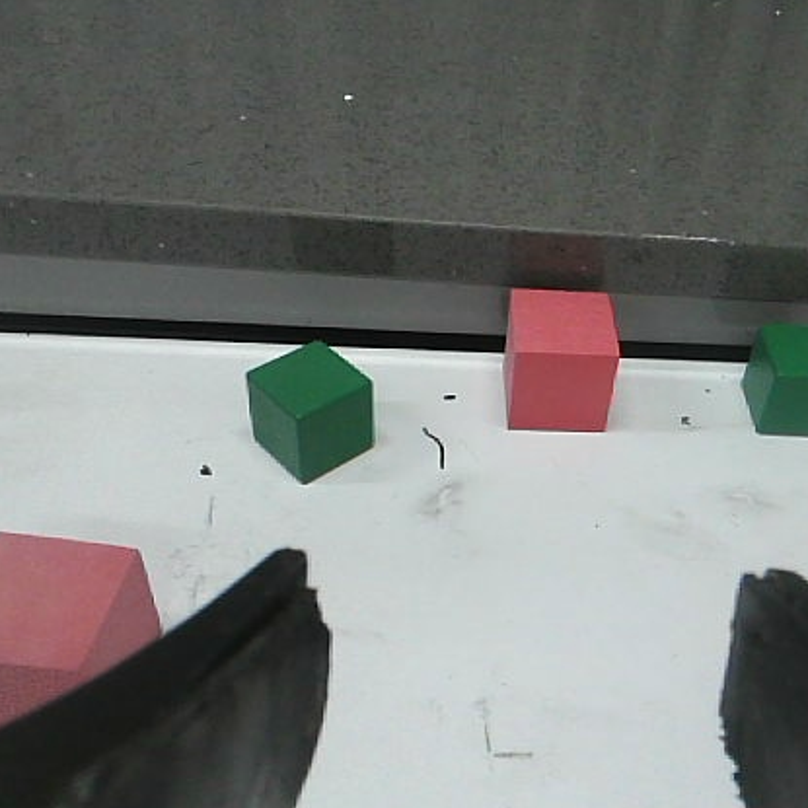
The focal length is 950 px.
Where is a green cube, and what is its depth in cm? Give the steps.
Position in the image: (308, 394)
Edges: (285, 355), (340, 465)
Size in the image = √((340 − 285)² + (465 − 355)²) = 123 px
True size ≈ 6.6 cm
Distance from the camera = focal length × true size / size in the image = 950 × 6.6 / 123 = 51.0 cm
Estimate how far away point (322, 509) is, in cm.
50.5
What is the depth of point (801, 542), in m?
0.524
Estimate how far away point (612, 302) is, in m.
0.599
